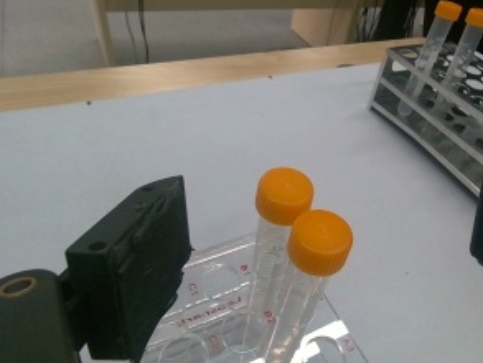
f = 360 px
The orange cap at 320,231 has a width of 2.0 centimetres.
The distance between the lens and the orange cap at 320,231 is 11.7 centimetres.
